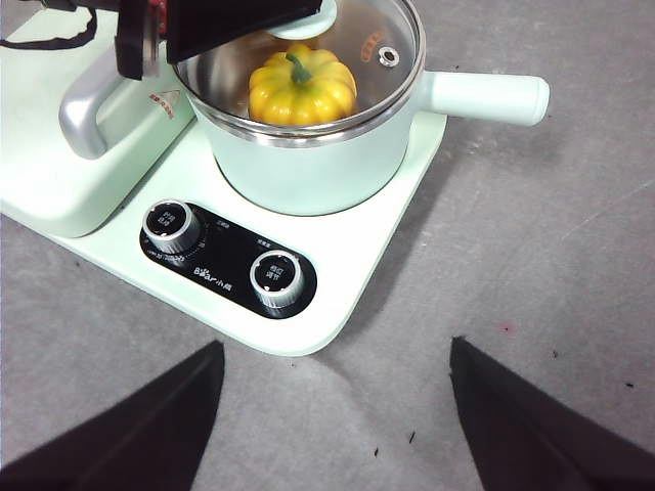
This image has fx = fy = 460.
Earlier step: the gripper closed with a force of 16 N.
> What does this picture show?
It shows a small yellow pumpkin in a pot on a pale green cooking appliance, with dark gripper parts in view.
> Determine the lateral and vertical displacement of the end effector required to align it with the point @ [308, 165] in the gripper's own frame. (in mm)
17 mm to the left, 16 mm up
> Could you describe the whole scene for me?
A pale green Bear-branded cooking appliance with two control knobs sits on a grey, speckled surface, and a pot on it holds a small yellow pumpkin. A dark gripper-like object reaches in over the pot from the top left. Two blurry dark fingers stick up from the bottom edge, and the rest of the surface is mostly bare.
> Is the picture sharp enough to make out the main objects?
Yes, reasonably sharp
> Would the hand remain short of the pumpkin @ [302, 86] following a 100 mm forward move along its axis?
Yep
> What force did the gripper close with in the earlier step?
The gripper closed with a force of 16 N.
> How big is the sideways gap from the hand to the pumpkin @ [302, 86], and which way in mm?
24 mm to the left
